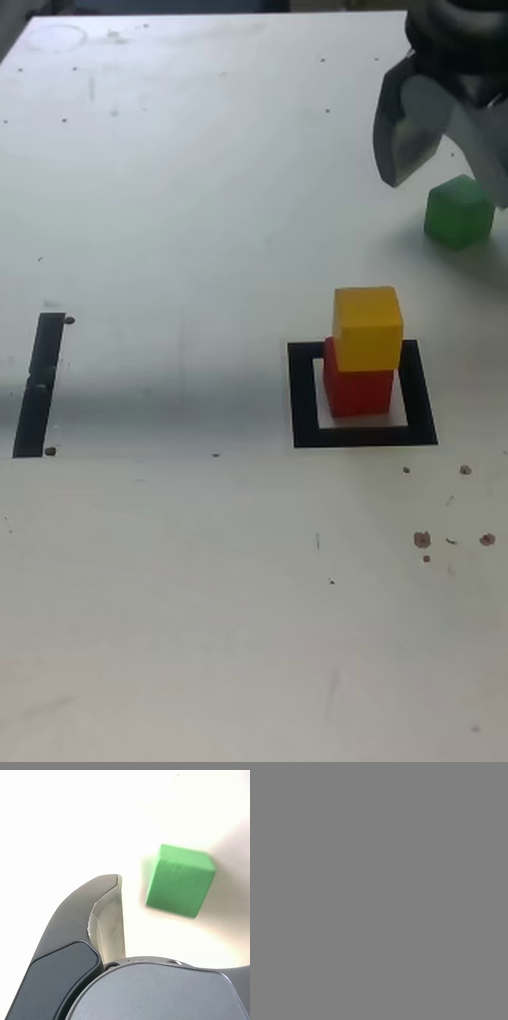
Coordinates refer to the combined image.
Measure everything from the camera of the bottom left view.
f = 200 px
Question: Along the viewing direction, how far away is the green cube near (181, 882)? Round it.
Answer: It's about 14 cm away.

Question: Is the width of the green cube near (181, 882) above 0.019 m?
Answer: yes

